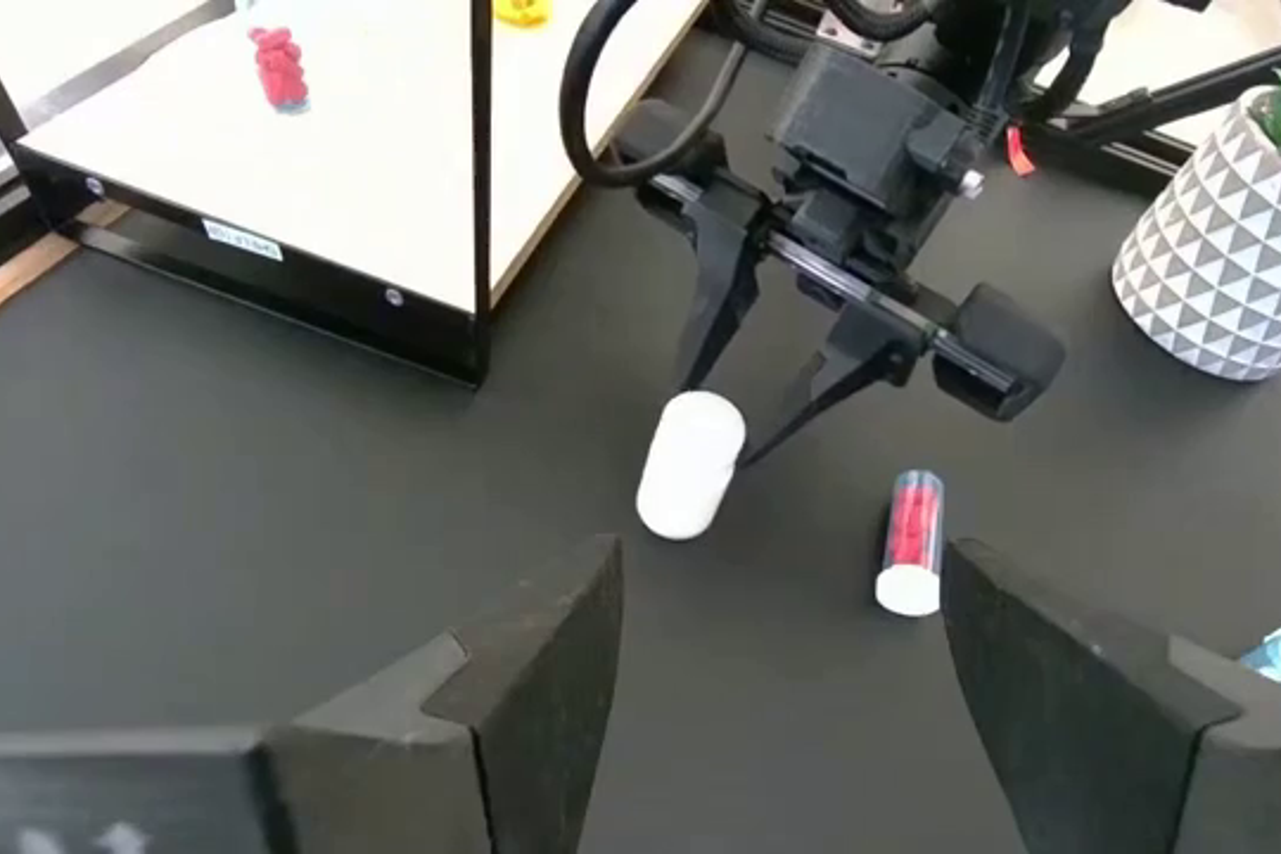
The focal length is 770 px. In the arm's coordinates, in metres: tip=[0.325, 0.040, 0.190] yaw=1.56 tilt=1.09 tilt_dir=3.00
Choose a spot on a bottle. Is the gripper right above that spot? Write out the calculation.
Bottle: at (693, 463)
Going straight down, the gripper lands: below the picture
Error right in the picture ≈ 0.012 m
Error up in the picture ≈ 0.121 m
Picture right, in the arm's axes = (cos(yaw), sin(yaw)) = (cos(1.56), sin(1.56)) = (0.011, 1.000)
Picture up, in the arm's axes = (-sin(yaw), cos(yaw)) = (-1.000, 0.011)
Move = error right × picture right + error up × picture up = 0.012 × (0.011, 1.000) + 0.121 × (-1.000, 0.011) = (-0.121, 0.013) m
Goal = tip + move = (0.325, 0.040) + (-0.121, 0.013) = (0.204, 0.053) m
Distance to move = √((-0.121)² + 0.013²) = 0.122 m
Lined up (within 0.02 m)? 0.122 ≥ 0.02, so no
